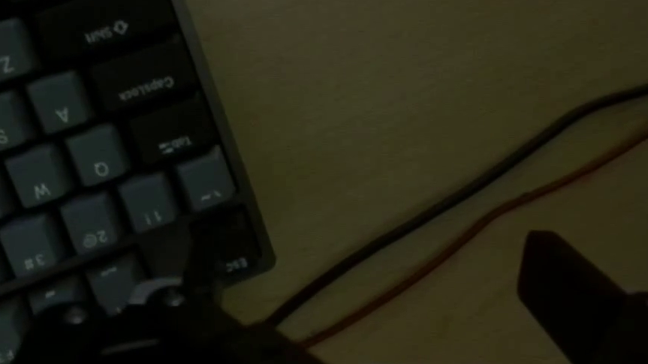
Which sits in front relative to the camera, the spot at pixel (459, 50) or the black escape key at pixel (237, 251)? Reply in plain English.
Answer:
The black escape key at pixel (237, 251) is in front.
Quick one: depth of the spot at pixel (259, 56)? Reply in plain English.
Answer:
Roughly 0.204 metres.
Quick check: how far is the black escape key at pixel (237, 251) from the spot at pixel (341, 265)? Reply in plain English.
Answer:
About 0.057 metres, straight-line.
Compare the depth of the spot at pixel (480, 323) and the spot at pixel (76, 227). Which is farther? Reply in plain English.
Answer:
It's the spot at pixel (480, 323).
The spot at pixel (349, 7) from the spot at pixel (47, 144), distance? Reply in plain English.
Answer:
The distance is about 0.119 metres.
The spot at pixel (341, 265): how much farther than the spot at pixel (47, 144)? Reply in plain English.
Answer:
Around 0.065 metres, I think.
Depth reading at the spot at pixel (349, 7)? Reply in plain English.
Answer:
It's 0.210 metres away.
